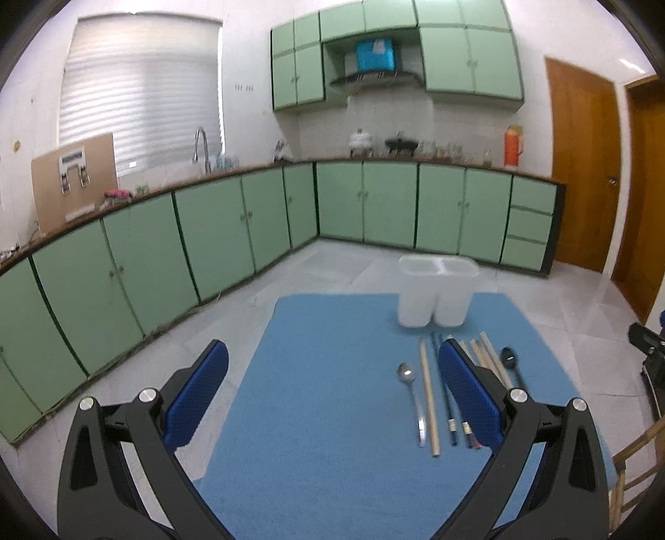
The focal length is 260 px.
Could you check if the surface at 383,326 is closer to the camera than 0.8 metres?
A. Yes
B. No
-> A
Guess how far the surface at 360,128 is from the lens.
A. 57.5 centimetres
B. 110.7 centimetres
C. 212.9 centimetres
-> C
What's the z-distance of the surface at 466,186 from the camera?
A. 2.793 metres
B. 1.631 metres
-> B
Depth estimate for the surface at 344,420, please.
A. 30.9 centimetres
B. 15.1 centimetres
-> A
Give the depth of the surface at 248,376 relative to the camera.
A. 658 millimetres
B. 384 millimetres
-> B
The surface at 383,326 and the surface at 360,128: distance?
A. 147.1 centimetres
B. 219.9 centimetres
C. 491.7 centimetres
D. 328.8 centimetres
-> B
